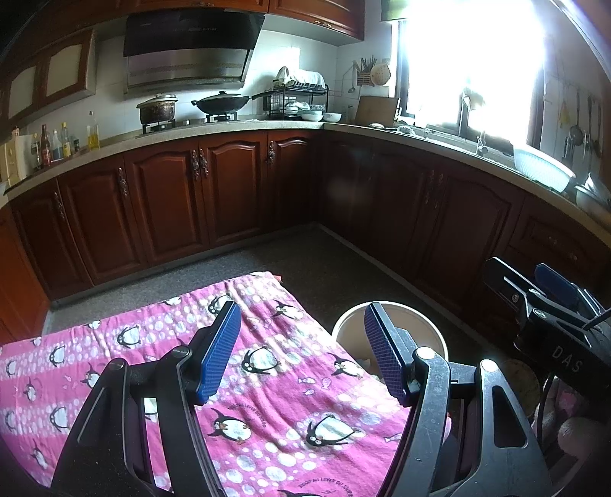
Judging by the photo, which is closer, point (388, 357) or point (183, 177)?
point (388, 357)

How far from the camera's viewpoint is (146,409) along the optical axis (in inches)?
8.55

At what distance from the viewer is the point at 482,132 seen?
90.7 centimetres

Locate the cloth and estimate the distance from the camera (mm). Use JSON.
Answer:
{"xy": [275, 398], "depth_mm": 268}

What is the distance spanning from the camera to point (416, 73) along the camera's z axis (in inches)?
50.55

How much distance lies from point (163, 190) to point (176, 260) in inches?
17.24

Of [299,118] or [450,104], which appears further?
[299,118]

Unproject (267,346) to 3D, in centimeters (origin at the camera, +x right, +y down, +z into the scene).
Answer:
(-5.5, 14.9, 34.0)

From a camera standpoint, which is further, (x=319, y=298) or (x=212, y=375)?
(x=319, y=298)

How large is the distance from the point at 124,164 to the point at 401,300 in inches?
62.85

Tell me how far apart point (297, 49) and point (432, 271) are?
2.027m

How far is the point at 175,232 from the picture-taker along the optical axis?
119.0 centimetres

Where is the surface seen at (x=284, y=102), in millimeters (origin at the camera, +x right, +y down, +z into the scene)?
(-138, -1091, 1493)

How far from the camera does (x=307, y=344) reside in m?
0.347

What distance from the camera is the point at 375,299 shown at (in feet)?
3.903

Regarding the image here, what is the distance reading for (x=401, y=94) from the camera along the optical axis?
1.455 meters

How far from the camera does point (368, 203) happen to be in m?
1.321

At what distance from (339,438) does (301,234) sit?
1.567 metres
